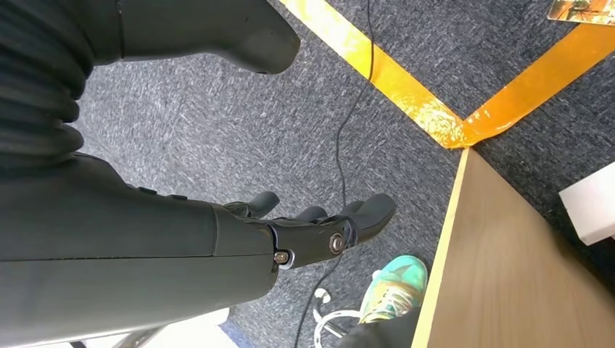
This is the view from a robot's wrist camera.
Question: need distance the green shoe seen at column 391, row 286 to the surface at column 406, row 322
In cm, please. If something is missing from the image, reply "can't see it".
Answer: Approximately 18.8 cm

